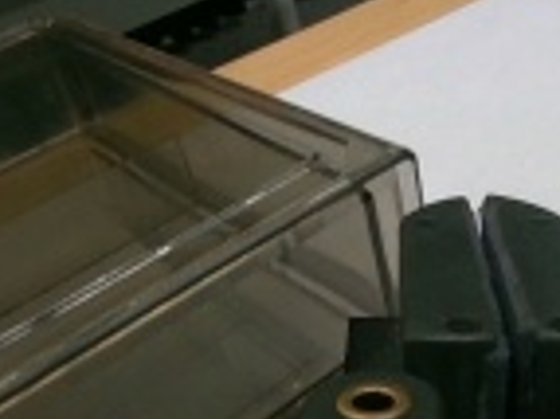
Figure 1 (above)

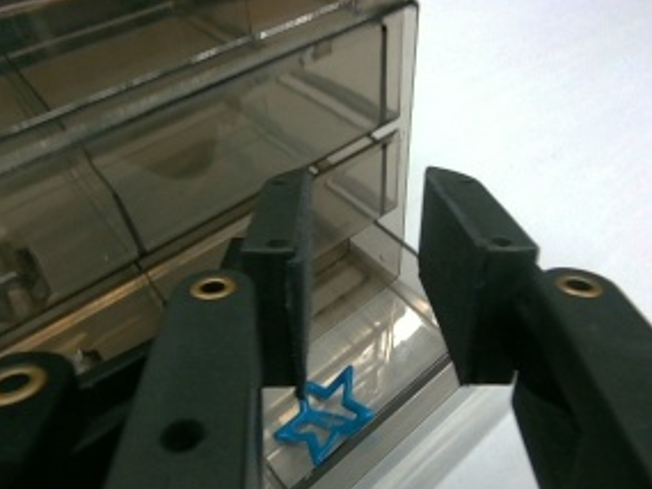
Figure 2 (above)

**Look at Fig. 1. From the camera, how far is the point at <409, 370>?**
8.1 cm.

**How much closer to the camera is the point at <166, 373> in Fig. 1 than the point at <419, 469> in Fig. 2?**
2.2 cm.

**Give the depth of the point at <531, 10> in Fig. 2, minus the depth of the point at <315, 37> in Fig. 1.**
-14.5 cm.

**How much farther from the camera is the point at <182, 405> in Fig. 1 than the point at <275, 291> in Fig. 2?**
4.8 cm.

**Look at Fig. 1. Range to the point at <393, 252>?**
13.7 cm.

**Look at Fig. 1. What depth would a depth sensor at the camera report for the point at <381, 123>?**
36.5 cm.

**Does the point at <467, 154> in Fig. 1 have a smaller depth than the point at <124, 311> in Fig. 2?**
No.

